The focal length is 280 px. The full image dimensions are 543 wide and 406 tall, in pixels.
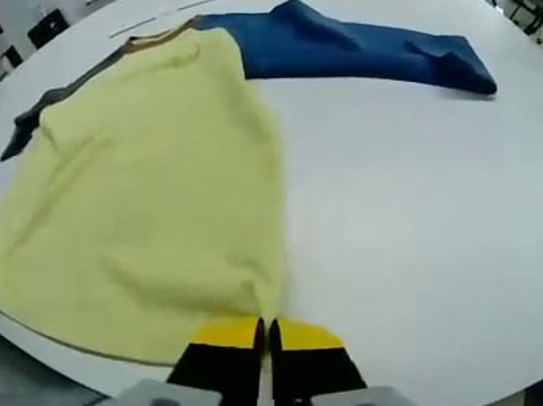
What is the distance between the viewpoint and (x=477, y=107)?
0.161 m

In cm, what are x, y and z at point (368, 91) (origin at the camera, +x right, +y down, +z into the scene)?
(7.4, -8.3, 18.9)

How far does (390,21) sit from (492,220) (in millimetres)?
248

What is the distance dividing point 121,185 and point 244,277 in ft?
0.402

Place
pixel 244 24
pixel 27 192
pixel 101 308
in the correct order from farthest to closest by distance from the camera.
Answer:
pixel 244 24 → pixel 27 192 → pixel 101 308

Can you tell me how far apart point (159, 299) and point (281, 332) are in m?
0.075

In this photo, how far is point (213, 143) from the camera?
188 mm

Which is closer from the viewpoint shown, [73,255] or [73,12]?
[73,255]

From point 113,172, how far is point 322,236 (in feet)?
0.545

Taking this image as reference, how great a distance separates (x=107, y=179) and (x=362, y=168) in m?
0.186

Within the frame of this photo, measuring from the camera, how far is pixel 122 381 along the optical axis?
11.6 centimetres

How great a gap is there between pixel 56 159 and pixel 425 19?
1.472 ft

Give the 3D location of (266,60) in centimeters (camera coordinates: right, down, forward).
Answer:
(-0.3, -12.8, 22.7)

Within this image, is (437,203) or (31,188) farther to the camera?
(31,188)

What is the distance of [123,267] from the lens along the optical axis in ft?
0.478

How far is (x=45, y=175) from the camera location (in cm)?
22.0

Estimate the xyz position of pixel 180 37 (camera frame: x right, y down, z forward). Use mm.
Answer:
(-118, -217, 307)

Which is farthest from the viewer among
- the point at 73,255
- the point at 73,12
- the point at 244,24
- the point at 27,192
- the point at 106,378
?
the point at 73,12

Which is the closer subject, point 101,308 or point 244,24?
point 101,308

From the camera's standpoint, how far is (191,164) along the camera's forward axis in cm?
18.2

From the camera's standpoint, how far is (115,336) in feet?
0.418

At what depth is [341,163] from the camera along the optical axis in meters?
0.161

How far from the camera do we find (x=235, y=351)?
0.082 metres
